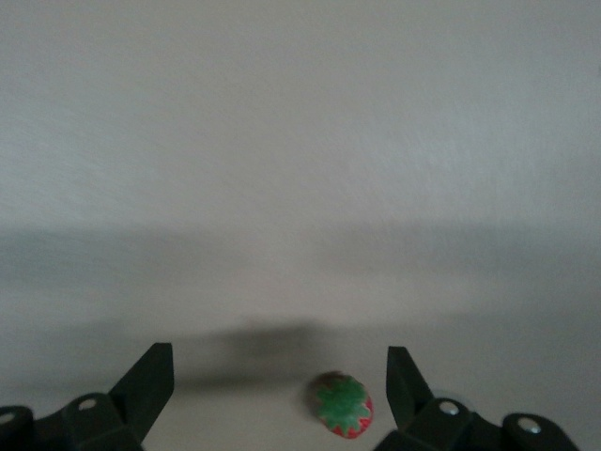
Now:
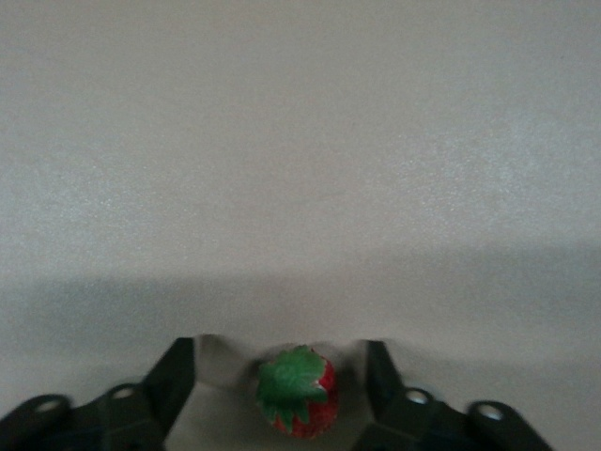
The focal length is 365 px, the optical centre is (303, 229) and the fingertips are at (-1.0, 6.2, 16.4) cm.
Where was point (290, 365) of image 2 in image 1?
[345, 393]
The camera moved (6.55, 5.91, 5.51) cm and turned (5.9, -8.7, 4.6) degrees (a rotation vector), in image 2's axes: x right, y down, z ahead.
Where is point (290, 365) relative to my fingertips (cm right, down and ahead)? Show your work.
Match in image 1: (345, 393)
Lens distortion: small
Without the rotation = (345, 393) rotated by (-5.9, 8.7, -4.6) degrees = (423, 440)
Shift in x = 423 - 290 = 133 px
Pixels from centre = 423 - 303 = 120 px
Depth = (focal length * move right - pixels from centre * move ahead) / shift = (365 * 6.55 - 120 * 5.51) / 133 = (2390.75 - 661.2) / 133 = 1729.55 / 133 = 13.0 cm
Right of the camera = (x - centre x) * depth / focal length = (290 - 303) * 13.0 / 365 = -0.5 cm
Down from the camera = (y - centre y) * depth / focal length = (365 - 229) * 13.0 / 365 = 4.8 cm
From the fingertips = (right, down, depth) - fingertips = (-0.5, 4.8, 13.0) - (-1.0, 6.2, 16.4) = (0.5, -1.4, -3.4) cm
Between the fingers? maybe
